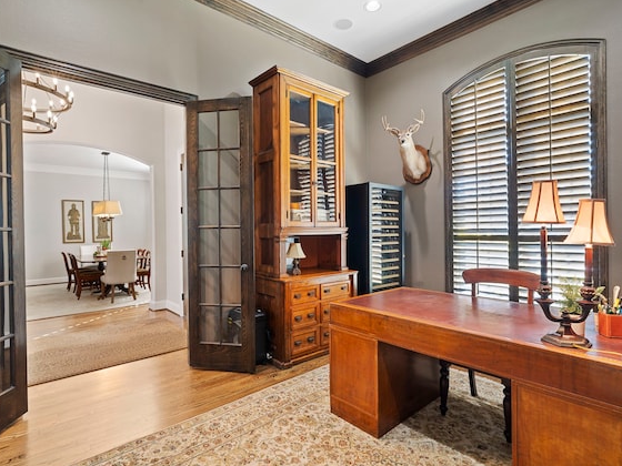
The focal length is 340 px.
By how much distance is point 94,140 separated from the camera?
5.03 m

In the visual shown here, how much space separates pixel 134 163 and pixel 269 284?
6775 mm

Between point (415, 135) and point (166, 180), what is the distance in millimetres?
3762

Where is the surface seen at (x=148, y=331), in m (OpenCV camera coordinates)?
(-2.03, 1.22, 4.19)

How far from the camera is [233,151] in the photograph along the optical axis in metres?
3.08

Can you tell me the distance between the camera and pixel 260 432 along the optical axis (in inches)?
82.6

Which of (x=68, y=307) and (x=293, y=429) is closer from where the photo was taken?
(x=293, y=429)

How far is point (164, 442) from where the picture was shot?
1990 millimetres

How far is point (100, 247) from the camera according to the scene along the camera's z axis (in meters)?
8.05

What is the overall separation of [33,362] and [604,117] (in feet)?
17.8

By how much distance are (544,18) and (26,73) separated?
583 cm

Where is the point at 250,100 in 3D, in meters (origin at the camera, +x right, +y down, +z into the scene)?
(-0.54, -1.17, 3.00)

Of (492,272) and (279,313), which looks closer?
(492,272)

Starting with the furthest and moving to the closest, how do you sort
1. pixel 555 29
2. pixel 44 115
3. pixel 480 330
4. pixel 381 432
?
pixel 44 115 > pixel 555 29 > pixel 381 432 > pixel 480 330

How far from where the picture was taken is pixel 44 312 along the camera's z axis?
17.3 feet

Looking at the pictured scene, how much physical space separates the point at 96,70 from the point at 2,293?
1702 millimetres

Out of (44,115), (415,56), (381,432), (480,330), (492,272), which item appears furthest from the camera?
(44,115)

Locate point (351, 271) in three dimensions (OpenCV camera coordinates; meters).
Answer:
(0.43, 0.40, 3.62)

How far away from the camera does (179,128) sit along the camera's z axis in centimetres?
499

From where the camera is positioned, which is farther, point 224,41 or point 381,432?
point 224,41

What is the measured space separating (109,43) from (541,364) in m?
3.41

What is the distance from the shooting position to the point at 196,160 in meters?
3.05

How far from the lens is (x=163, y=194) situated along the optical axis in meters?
5.31
